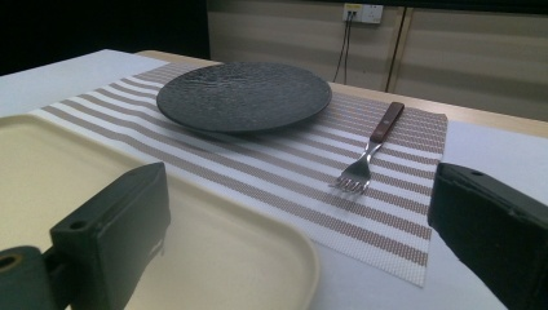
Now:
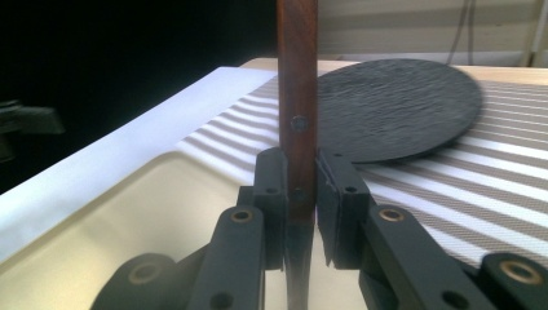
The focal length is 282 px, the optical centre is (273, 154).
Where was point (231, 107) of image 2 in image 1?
[110, 85]
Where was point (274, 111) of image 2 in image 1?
[156, 93]
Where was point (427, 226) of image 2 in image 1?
[273, 184]
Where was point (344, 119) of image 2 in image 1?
[221, 103]
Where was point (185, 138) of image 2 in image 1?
[45, 107]
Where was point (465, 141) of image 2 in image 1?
[315, 127]
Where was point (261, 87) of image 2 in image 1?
[149, 72]
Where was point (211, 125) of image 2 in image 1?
[81, 98]
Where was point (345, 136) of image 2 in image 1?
[219, 115]
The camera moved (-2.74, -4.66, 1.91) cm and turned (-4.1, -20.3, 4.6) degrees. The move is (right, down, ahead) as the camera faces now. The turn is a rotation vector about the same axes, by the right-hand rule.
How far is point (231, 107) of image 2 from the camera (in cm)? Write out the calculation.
Same point in image 1: (110, 85)
Lens distortion: small
Without the rotation = (110, 85) rotated by (4.1, 20.3, -4.6) degrees = (218, 81)
Shift in y = 81 - 107 = -26 px
Pixels from centre = 81 - 154 = -73 px
Depth = (focal length · move down - pixels from centre · move ahead) / shift = (282 · (-4.66) - (-73) · 1.91) / (-26) = (-1314.12 - (-139.43)) / (-26) = -1174.69 / (-26) = 45.2 cm
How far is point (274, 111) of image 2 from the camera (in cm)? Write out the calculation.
Same point in image 1: (156, 93)
Lens distortion: small
Without the rotation = (156, 93) rotated by (4.1, 20.3, -4.6) degrees = (256, 82)
Shift in y = 82 - 111 = -29 px
Pixels from centre = 82 - 154 = -72 px
Depth = (focal length · move down - pixels from centre · move ahead) / shift = (282 · (-4.66) - (-72) · 1.91) / (-29) = (-1314.12 - (-137.52)) / (-29) = -1176.6 / (-29) = 40.6 cm
